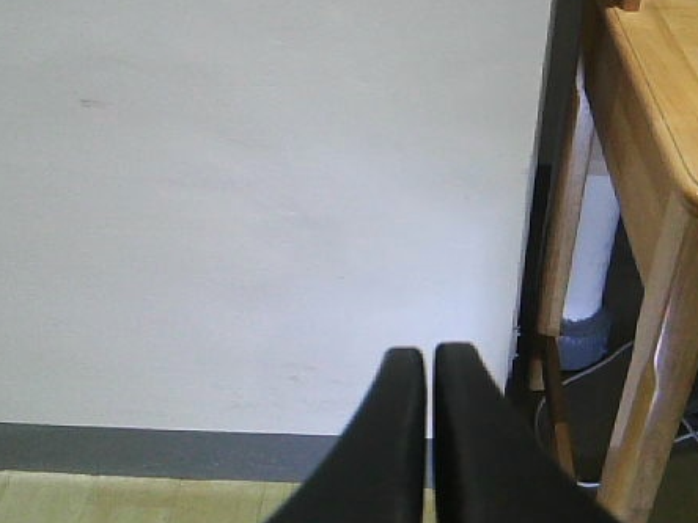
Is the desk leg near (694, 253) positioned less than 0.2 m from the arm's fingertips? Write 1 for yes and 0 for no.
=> 0
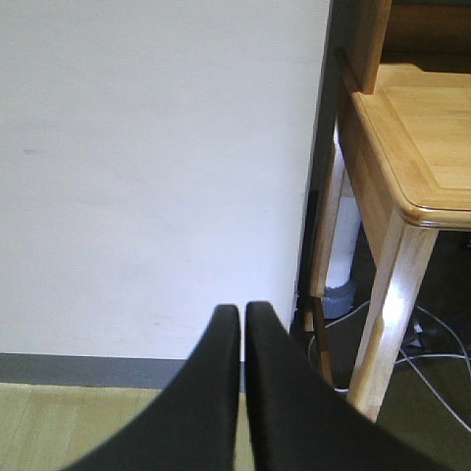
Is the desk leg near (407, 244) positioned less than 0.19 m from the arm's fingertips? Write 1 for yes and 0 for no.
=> 0
